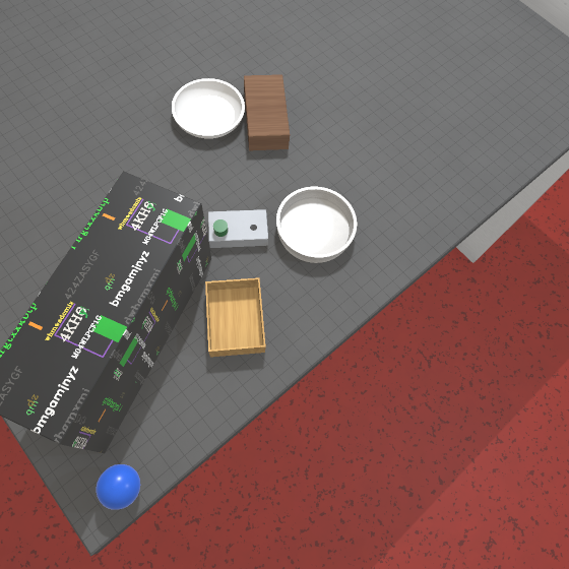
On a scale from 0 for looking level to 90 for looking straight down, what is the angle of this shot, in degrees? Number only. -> 67
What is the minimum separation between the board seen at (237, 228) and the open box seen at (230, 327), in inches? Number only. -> 2.1
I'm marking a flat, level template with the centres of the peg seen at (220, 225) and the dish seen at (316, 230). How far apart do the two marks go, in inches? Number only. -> 4.5
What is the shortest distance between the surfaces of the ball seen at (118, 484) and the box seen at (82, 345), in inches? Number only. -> 0.7
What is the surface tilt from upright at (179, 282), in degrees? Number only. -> 0
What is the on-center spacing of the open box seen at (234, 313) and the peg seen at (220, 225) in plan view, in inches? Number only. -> 4.2
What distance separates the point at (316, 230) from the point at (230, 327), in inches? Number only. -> 6.3
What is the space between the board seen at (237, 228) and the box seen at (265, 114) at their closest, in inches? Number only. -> 3.9
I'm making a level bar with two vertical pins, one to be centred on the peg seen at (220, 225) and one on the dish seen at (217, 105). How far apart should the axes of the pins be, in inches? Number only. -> 7.3
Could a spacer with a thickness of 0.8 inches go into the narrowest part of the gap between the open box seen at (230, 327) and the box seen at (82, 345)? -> no
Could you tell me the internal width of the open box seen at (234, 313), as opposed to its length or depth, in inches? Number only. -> 2.2
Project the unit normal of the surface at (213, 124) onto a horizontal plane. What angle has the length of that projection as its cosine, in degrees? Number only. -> 90
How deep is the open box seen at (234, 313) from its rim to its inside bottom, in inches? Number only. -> 0.9
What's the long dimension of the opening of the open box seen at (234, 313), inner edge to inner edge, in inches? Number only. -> 3.0
